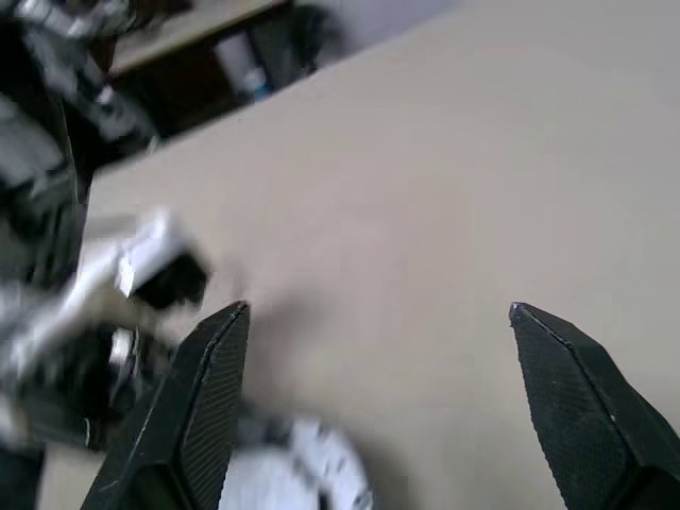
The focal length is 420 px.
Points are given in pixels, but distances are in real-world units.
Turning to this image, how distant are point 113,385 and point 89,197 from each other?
47.5 cm

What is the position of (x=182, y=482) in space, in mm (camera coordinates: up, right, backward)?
(-34, -23, -61)

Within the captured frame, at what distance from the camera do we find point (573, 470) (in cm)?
7.3

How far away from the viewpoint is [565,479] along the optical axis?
75 mm

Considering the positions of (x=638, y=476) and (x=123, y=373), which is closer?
(x=638, y=476)

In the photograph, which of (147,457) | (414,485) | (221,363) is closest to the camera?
(147,457)

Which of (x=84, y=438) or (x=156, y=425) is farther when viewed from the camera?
(x=84, y=438)

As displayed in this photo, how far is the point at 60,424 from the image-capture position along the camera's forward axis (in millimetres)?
177

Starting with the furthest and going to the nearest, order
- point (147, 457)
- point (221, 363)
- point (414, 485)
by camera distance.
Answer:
point (414, 485), point (221, 363), point (147, 457)

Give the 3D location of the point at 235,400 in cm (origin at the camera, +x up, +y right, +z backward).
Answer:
(-3.0, -2.1, -8.5)

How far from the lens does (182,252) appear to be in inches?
8.87

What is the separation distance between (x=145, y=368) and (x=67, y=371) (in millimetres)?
32

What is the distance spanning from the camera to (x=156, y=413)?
0.066m

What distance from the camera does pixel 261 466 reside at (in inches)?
7.27

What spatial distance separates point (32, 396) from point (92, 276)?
5.7 centimetres

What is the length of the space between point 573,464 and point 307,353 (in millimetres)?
191

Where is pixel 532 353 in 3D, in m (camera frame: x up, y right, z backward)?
(-0.022, 0.043, -0.092)

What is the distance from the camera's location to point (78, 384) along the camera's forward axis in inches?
7.23

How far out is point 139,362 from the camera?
0.636 feet

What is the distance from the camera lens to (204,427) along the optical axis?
0.226ft

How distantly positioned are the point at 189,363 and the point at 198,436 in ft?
0.044

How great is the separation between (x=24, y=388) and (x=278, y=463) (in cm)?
11.3
